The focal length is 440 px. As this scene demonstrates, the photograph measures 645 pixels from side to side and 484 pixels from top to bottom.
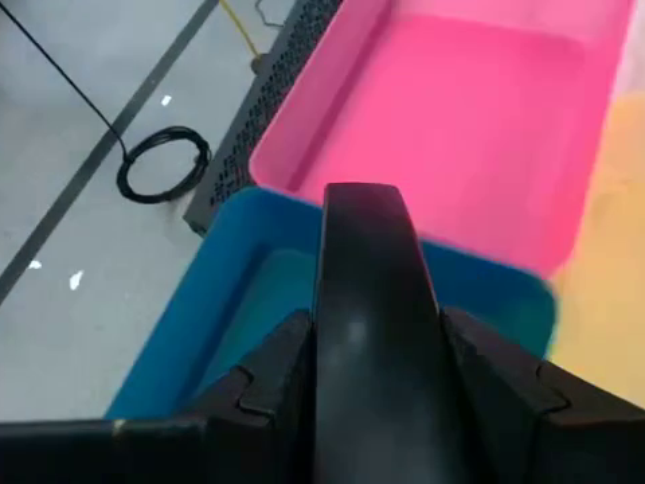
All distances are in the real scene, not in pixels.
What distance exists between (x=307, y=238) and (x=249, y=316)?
6.4cm

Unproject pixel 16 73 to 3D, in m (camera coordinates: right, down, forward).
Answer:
(-1.278, -0.705, 1.832)

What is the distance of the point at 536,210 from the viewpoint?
11.14 inches

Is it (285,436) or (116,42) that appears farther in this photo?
(116,42)

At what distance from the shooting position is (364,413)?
0.258 feet

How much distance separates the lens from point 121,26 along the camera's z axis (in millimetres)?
1835

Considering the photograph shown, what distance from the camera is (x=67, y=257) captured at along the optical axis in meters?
1.375

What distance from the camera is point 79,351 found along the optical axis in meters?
1.226

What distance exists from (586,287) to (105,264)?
53.61 inches

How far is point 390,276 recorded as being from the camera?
0.355ft

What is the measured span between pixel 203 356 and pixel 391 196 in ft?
0.576

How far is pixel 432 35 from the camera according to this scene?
36.4cm

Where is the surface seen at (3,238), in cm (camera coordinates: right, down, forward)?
(-106.4, -1.1, 145.6)

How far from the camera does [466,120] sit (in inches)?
12.71

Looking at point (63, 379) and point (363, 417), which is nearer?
point (363, 417)

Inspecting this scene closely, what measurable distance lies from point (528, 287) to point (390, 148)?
0.155 meters

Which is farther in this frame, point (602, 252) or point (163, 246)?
point (163, 246)

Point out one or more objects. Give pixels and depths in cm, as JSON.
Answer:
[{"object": "black stapler", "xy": [367, 323], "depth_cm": 9.5}]
